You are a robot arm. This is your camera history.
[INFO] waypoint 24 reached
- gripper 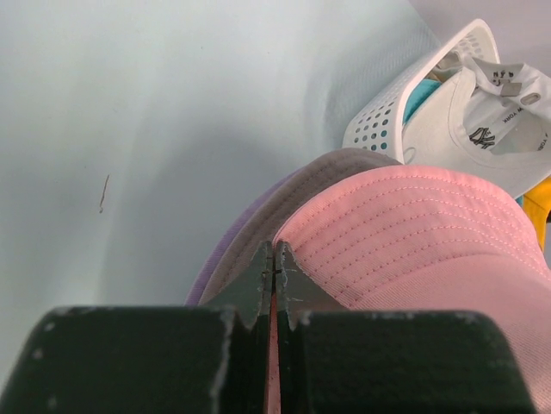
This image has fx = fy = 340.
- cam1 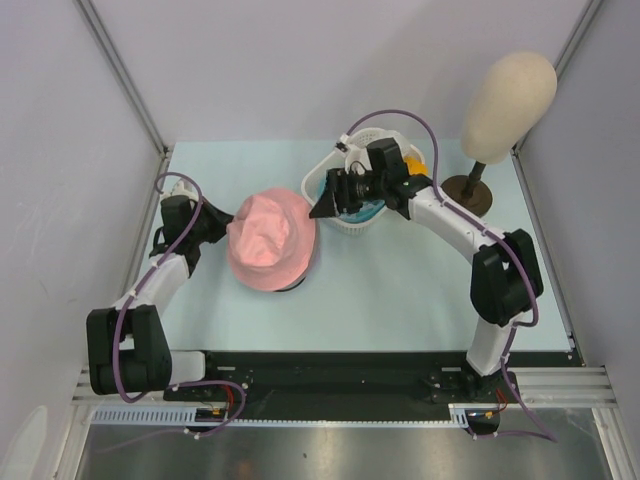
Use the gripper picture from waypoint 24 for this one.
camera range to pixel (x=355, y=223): 14.7 cm
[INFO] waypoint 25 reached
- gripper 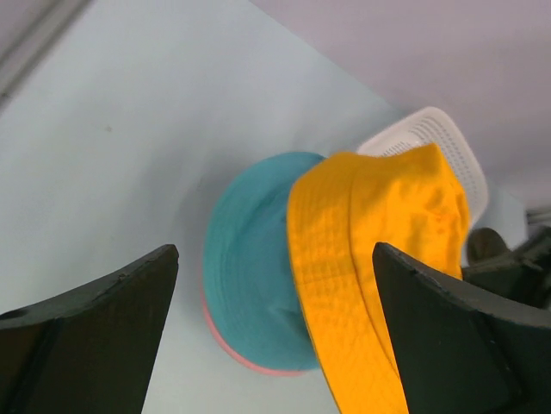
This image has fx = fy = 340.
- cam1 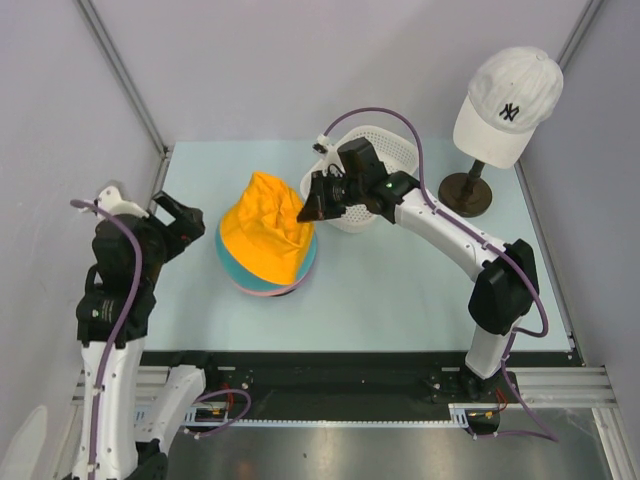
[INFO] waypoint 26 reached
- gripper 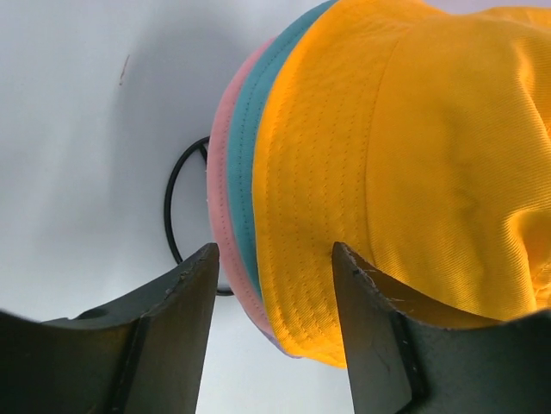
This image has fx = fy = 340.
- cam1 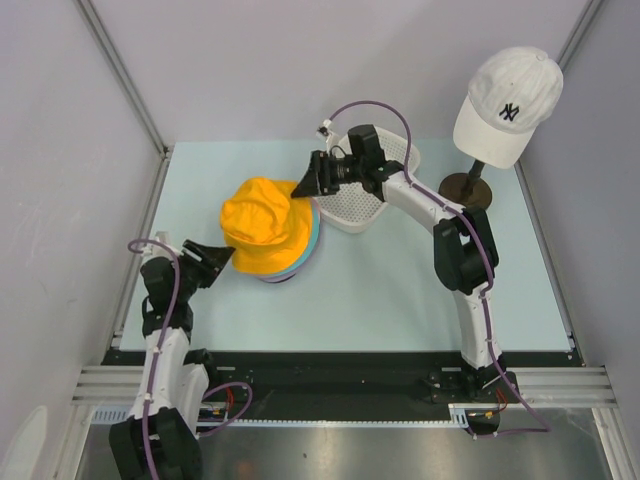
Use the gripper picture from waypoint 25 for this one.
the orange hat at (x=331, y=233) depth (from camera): 23.3 cm
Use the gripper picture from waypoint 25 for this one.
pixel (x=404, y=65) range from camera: 66.8 cm
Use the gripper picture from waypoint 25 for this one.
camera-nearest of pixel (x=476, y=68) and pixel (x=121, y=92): pixel (x=121, y=92)
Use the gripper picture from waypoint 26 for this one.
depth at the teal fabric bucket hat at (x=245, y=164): 15.5 cm
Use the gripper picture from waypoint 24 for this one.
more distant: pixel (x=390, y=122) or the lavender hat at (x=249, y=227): pixel (x=390, y=122)
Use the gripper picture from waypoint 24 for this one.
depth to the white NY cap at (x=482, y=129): 46.0 cm
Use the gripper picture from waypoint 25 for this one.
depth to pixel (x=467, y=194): 72.5 cm
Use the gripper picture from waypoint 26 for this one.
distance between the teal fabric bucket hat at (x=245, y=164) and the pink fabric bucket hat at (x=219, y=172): 1.5 cm
